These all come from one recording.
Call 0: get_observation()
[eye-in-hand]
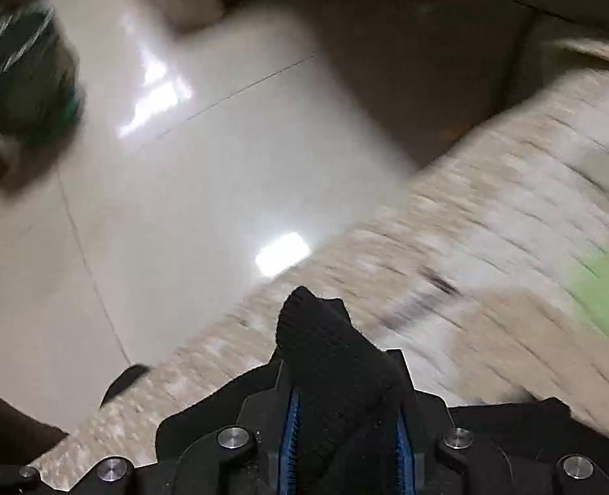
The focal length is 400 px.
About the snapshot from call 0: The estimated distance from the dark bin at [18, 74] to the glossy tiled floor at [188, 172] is 431 mm.
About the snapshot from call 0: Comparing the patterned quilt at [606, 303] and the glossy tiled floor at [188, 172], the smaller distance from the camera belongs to the patterned quilt.
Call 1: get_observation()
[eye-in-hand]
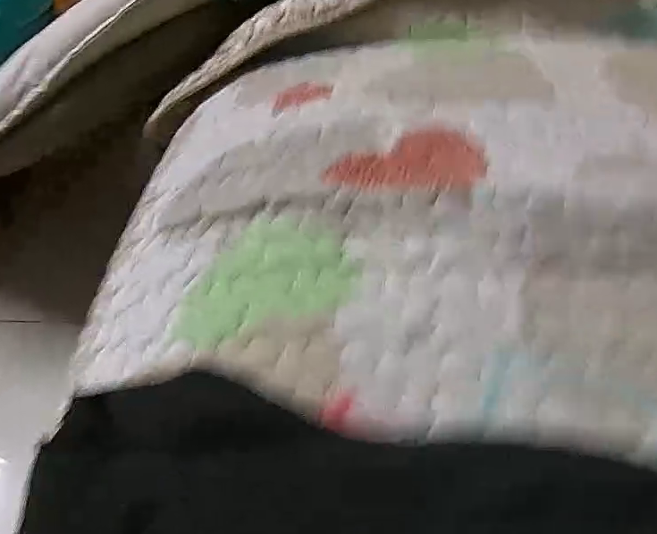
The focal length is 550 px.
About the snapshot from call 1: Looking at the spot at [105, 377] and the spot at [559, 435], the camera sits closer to the spot at [559, 435].
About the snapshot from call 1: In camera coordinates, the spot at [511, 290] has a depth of 247 mm.
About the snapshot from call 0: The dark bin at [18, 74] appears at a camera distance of 592 mm.
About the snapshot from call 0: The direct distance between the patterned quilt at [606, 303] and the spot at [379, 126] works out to 586 mm.
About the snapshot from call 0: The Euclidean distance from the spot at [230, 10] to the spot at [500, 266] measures 1003 mm.
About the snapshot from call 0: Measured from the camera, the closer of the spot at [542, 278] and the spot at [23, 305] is the spot at [542, 278].
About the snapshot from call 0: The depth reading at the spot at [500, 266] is 205 mm.
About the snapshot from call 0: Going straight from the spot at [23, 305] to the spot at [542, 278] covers 804 mm.
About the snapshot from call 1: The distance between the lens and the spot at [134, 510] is 203 mm.
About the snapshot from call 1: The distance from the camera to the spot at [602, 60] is 352 mm.
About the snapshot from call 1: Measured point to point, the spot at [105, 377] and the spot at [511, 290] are 217 mm apart.
